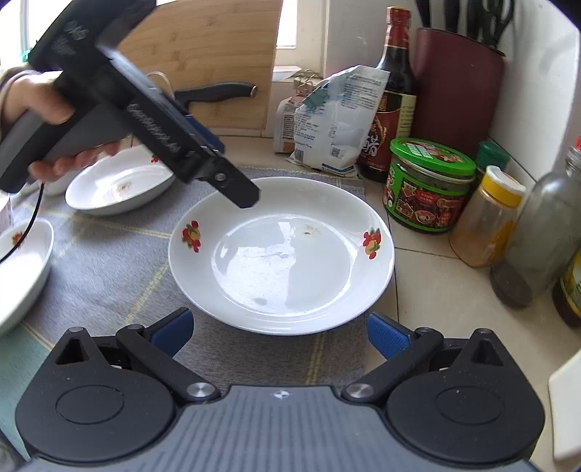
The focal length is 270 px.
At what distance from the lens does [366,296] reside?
17.2 centimetres

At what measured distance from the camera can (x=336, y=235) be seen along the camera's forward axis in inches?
9.81

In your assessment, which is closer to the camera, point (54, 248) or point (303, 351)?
point (303, 351)

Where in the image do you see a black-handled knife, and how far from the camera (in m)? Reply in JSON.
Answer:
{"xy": [218, 91], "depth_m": 0.323}

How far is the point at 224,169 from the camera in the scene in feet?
0.477

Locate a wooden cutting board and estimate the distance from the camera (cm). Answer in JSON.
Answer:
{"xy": [203, 62], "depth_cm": 32.8}

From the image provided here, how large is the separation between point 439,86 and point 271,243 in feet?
0.929

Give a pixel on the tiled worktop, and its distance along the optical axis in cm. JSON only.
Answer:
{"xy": [436, 291], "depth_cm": 21.2}

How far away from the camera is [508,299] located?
0.188 meters

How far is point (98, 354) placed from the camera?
0.063m

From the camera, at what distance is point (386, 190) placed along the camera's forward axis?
0.292 meters

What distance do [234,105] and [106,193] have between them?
220 mm

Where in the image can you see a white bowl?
(22, 269)

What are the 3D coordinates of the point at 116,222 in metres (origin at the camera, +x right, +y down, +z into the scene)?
(-0.196, -0.032, 0.278)

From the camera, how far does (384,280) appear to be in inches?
6.88

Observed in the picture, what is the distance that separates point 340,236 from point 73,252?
291 millimetres

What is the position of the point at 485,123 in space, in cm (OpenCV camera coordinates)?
(26.6, -16.3, 24.9)

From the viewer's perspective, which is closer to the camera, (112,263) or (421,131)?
(112,263)

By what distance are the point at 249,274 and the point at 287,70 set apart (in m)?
0.347

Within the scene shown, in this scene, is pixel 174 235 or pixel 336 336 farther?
pixel 174 235

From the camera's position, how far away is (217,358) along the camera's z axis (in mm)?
168
